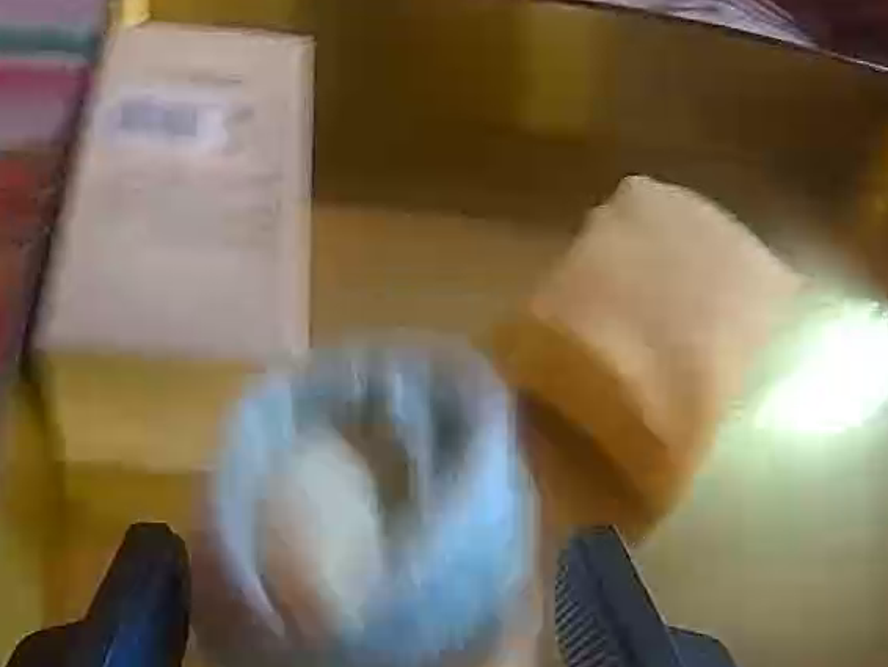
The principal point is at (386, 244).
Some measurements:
Assuming the axes x right, y down, z forward, what is the location of the pale sponge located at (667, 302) in cm relative to the camera?
Answer: 7.2, 0.3, 23.0
